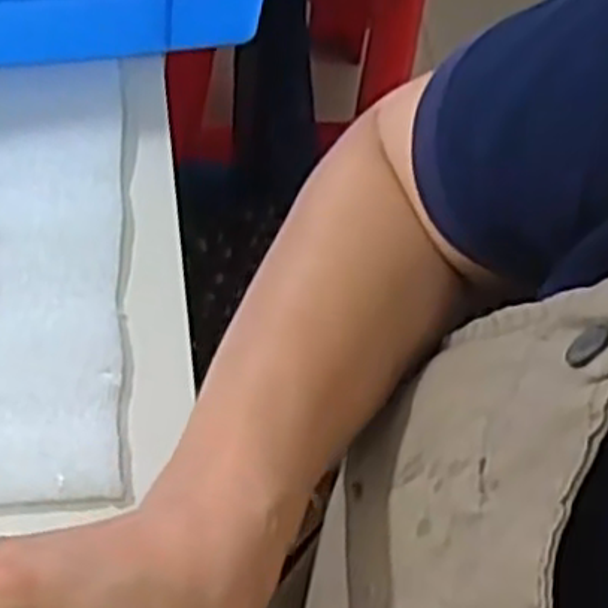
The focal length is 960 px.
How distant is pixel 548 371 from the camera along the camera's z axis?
266 millimetres

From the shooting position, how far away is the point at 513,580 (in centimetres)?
22.2

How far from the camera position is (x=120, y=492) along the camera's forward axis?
36.8 cm

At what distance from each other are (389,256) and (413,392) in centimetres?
4.9

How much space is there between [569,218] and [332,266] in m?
0.084

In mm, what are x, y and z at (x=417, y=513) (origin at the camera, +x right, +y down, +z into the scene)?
(32, 61, 287)

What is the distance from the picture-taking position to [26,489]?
14.23 inches

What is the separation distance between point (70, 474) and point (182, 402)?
56mm

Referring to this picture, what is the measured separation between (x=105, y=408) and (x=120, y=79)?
18.7 cm

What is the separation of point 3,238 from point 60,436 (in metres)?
0.106

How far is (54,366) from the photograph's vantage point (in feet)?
1.291

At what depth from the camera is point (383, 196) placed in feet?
1.182

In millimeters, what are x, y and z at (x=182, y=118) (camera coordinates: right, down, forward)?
(-162, -244, 1278)

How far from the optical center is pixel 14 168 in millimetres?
448

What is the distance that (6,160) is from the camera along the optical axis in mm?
449

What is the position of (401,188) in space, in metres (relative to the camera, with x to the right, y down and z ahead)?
(0.033, -0.041, 0.361)

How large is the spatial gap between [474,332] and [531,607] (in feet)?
0.439

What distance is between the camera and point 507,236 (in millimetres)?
322
